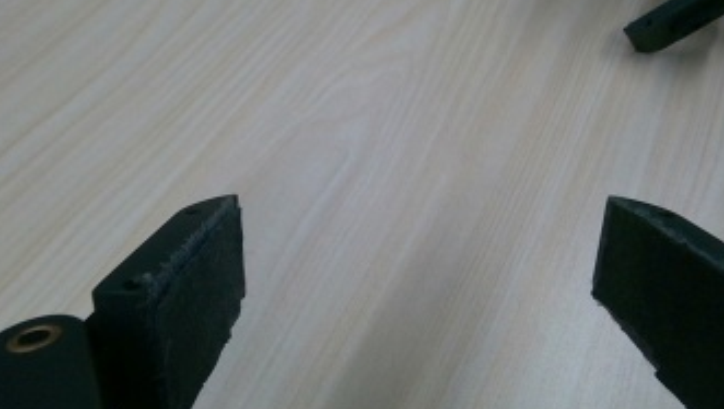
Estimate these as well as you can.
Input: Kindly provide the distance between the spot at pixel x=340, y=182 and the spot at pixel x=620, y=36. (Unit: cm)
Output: Approx. 17.8 centimeters.
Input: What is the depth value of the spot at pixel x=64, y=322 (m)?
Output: Approx. 0.065 meters.
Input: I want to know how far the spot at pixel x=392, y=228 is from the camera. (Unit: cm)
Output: Approx. 20.3 centimeters.
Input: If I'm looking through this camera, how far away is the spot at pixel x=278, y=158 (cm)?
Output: Approx. 22.0 centimeters.
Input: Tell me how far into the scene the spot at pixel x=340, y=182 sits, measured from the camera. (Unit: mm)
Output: Approx. 213 millimeters.
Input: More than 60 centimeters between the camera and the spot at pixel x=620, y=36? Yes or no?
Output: No.
